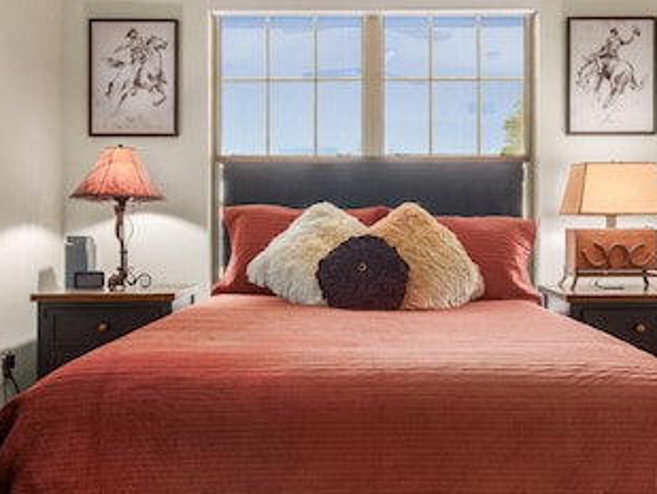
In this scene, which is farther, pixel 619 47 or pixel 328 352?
pixel 619 47

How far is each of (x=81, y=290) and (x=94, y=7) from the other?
1.48 metres

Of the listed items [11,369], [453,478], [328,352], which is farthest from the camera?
[11,369]

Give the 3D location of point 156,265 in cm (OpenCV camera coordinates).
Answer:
(-87, 9, 371)

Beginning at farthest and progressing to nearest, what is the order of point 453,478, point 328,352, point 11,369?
point 11,369
point 328,352
point 453,478

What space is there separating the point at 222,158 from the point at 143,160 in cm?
40

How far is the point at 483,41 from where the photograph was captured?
3667 mm

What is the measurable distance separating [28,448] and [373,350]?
2.42 feet

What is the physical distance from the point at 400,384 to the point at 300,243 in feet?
4.82

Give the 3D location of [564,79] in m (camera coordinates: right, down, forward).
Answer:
(1.20, -0.84, 3.57)

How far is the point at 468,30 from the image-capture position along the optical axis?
3668 millimetres

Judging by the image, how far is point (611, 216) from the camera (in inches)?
126

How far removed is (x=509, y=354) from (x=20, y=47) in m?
2.78

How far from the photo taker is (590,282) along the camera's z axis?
3541mm

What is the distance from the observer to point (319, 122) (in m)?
3.71

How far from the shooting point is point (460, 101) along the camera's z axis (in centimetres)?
368

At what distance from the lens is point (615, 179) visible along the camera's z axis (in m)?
3.10

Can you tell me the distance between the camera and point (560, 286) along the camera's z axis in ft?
11.0

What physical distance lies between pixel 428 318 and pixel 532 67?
1.92 metres

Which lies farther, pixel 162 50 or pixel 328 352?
pixel 162 50

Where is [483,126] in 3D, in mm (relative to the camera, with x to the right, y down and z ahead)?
(806, -621, 3669)

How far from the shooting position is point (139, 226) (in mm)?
3701
